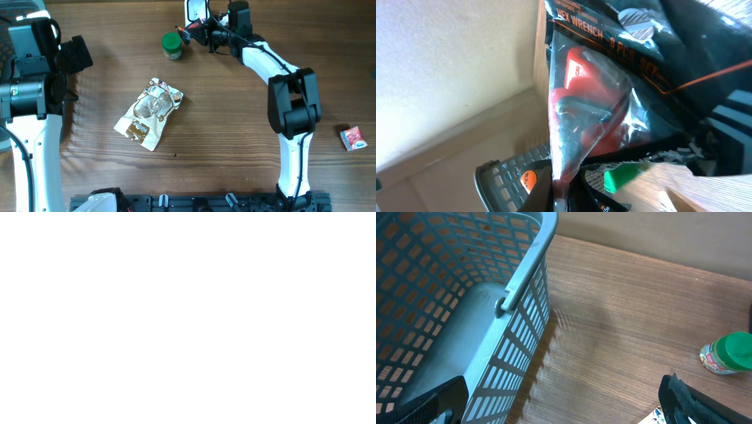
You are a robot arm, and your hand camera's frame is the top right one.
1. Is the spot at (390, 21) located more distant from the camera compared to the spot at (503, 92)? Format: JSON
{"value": false}
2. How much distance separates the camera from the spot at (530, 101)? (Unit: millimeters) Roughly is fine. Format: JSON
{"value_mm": 875}
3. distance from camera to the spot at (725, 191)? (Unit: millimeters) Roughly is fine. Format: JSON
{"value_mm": 157}
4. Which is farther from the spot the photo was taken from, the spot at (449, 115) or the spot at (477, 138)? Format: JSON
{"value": "spot at (477, 138)"}
